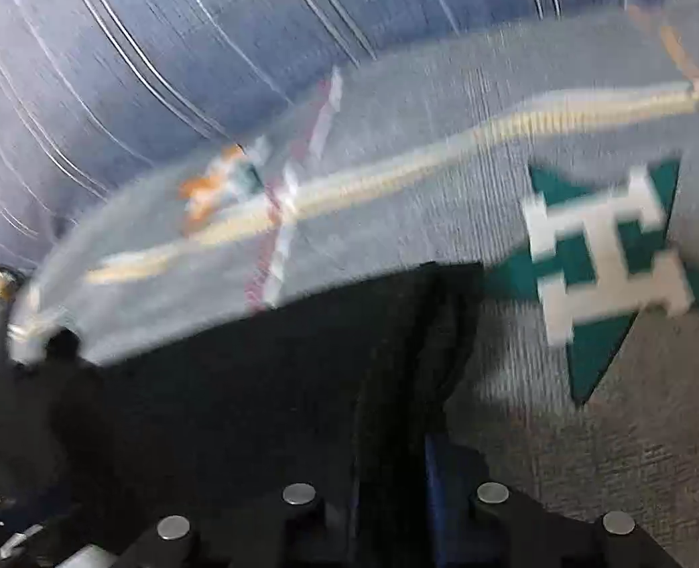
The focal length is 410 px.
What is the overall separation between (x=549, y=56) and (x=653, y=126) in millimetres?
87

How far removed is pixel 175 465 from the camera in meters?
0.171

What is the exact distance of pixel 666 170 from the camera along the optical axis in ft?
0.432

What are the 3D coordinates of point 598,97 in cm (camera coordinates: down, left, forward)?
(-9.6, -12.2, 16.3)

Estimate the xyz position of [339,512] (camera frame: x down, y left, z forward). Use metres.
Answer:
(0.047, 0.003, 0.076)

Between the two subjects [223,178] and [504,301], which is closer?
[504,301]

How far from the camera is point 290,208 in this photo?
0.227 meters

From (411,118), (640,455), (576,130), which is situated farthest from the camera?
(411,118)

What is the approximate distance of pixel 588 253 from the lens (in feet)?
0.448

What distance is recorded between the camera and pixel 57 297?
377mm

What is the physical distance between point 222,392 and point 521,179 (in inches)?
6.44

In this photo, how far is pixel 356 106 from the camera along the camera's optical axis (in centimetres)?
25.8

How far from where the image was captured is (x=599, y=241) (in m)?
0.136

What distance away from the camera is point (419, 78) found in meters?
0.242

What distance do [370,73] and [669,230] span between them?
0.232 metres

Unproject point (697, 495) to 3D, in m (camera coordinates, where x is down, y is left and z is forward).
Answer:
(0.069, -0.113, 0.085)

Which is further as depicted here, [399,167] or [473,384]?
[399,167]

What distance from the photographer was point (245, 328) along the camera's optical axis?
0.191 m

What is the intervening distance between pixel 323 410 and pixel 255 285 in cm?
8.6

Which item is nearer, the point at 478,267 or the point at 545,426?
the point at 545,426

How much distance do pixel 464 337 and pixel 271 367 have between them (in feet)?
0.269

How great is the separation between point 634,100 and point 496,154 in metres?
0.082

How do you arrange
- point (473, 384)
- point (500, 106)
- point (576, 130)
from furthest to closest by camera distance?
point (500, 106), point (576, 130), point (473, 384)
